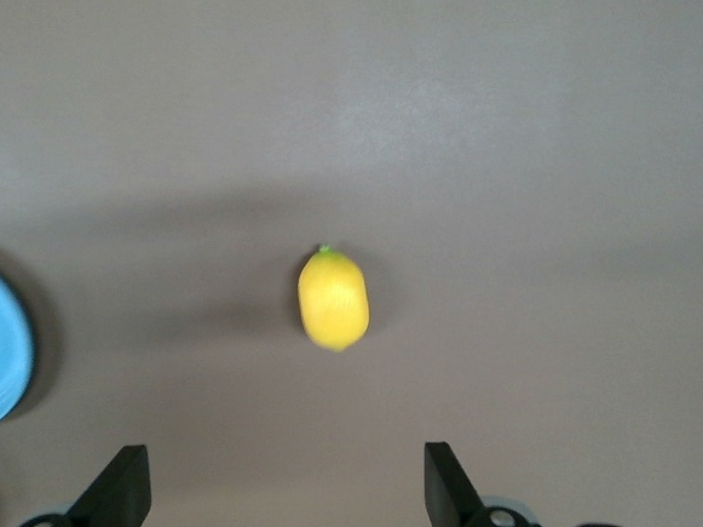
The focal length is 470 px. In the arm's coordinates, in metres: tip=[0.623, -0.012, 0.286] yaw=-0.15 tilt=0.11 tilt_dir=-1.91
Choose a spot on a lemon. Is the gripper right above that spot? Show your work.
Lemon: at (334, 301)
Going straight down, the gripper lands at: (309, 285)
Error right in the picture ≈ 0.021 m
Error up in the picture ≈ -0.011 m
Picture right, in the arm's axes = (cos(yaw), sin(yaw)) = (cos(-0.15), sin(-0.15)) = (0.989, -0.149)
Picture up, in the arm's axes = (-sin(yaw), cos(yaw)) = (0.149, 0.989)
Move = error right * picture right + error up * picture up = 0.021 * (0.989, -0.149) + (-0.011) * (0.149, 0.989) = (0.019, -0.014) m
Goal = tip + move = (0.623, -0.012) + (0.019, -0.014) = (0.642, -0.026) m
Distance to move = sqrt(0.019^2 + (-0.014)^2) = 0.024 m
Lined up (within 0.02 m)? 0.024 >= 0.02, so no
